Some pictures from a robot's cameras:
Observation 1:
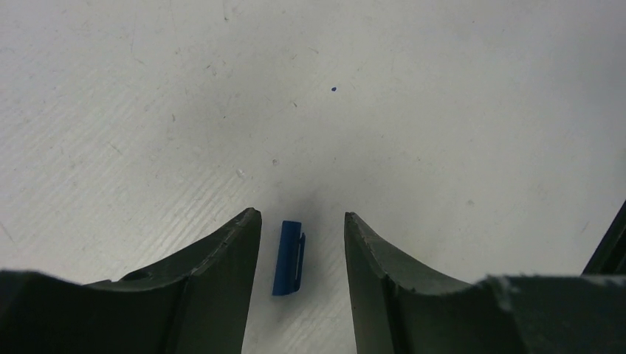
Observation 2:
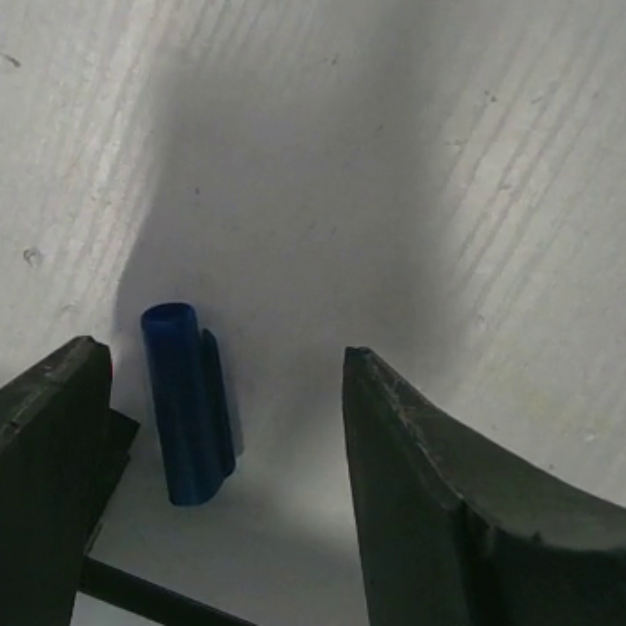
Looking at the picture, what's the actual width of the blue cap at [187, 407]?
about 1.5 cm
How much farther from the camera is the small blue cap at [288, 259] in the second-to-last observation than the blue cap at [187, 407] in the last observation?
2.8 cm
